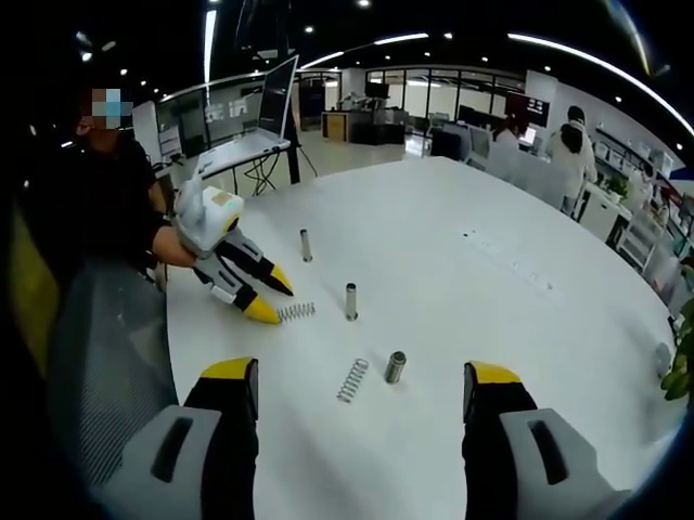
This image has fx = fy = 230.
farther target (the spot at pixel column 358, row 254, the spot at pixel column 425, row 99): The spot at pixel column 425, row 99.
more remote of the spot at pixel column 346, row 326 and the spot at pixel column 317, row 381: The spot at pixel column 346, row 326.
the spot at pixel column 319, row 273 camera depth: 36.3 centimeters.
range to the spot at pixel column 396, row 306: 31.4 centimeters.
estimated depth of the spot at pixel column 324, row 82: 468.4 centimeters.
